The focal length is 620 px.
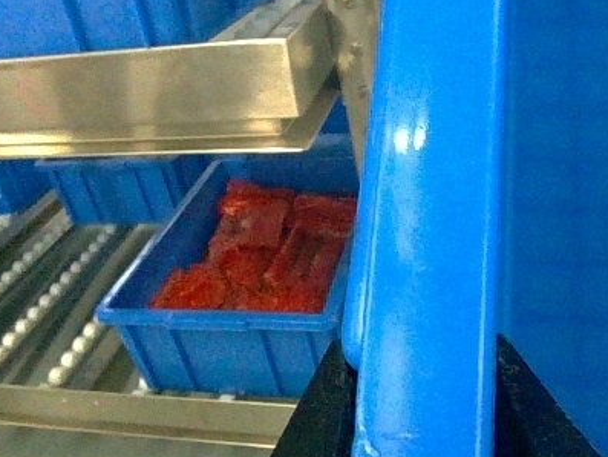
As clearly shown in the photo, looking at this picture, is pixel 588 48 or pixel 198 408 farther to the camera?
pixel 198 408

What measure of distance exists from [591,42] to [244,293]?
0.847 m

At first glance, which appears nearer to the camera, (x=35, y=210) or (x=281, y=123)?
(x=281, y=123)

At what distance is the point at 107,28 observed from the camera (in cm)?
54.6

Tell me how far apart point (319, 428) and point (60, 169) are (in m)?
1.370

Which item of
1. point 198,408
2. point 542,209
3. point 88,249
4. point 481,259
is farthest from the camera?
point 88,249

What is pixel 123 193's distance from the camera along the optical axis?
138.9cm

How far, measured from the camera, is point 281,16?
577 millimetres

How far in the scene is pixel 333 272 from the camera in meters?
1.004

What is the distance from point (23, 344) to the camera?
46.33 inches

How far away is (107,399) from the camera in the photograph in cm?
98.1

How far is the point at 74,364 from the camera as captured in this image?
42.70 inches

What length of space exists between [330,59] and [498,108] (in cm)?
56.0

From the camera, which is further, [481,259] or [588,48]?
[588,48]

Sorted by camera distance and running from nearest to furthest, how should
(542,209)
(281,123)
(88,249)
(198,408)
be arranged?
1. (542,209)
2. (281,123)
3. (198,408)
4. (88,249)

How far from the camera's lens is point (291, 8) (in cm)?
59.1

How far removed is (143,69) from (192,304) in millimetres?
528

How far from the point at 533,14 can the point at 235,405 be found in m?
0.772

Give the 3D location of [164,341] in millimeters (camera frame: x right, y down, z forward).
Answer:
(-198, 162, 910)

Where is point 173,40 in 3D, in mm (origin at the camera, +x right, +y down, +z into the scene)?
(-112, -164, 544)

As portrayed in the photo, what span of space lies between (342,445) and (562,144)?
191 mm

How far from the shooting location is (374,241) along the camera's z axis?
7.3 cm

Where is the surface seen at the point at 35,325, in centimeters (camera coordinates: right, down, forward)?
(-50.0, 18.2, 120.7)
